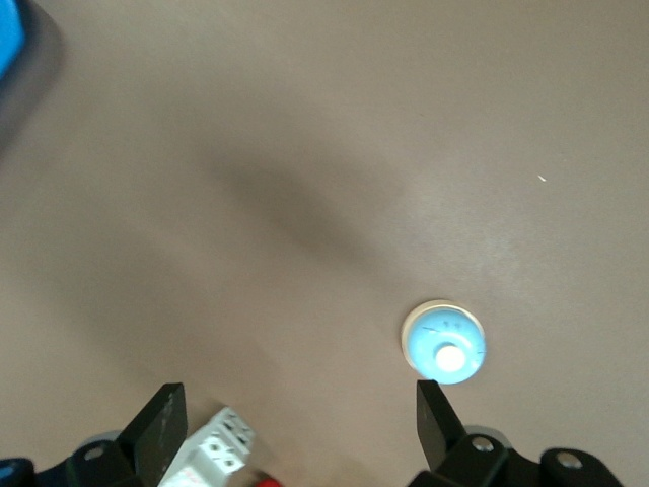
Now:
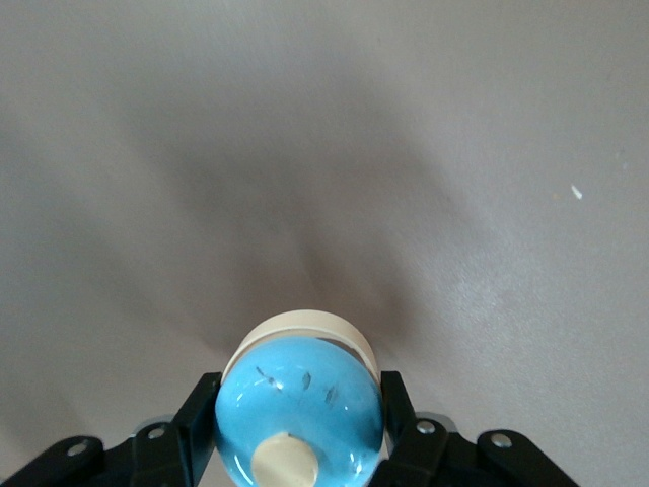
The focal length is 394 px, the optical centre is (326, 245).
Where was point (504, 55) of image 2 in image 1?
[490, 111]
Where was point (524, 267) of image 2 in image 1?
[521, 224]
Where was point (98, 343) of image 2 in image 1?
[280, 312]
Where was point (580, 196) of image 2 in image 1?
[544, 180]
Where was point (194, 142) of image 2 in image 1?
[323, 186]
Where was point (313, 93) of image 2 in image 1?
[389, 148]
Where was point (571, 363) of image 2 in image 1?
[555, 272]
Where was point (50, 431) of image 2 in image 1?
[256, 370]
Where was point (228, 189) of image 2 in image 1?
[347, 209]
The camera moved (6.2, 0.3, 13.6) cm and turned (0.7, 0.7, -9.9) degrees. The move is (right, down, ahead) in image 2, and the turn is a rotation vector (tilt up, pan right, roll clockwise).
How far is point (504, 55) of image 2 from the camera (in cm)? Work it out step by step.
Match in image 1: (490, 111)
Lens distortion: small
With the camera's turn undone = (490, 111) rotated by (-0.7, -0.7, 9.9) degrees = (504, 146)
Parallax in y = 146 - 55 = 91 px
Pixels from centre = 146 - 245 = -99 px
Depth = (focal length · move down - pixels from centre · move ahead) / parallax = (394 · 0.3 - (-99) · 13.6) / 91 = (118.2 - (-1346.4)) / 91 = 1464.6 / 91 = 16.1 cm
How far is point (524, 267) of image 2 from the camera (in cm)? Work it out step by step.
Match in image 1: (521, 224)
Lens distortion: small
With the camera's turn undone = (521, 224) rotated by (-0.7, -0.7, 9.9) degrees = (515, 262)
Parallax in x = 515 - 524 = -9 px, too small to triangulate
Depth by eye ≈ 16.8 cm
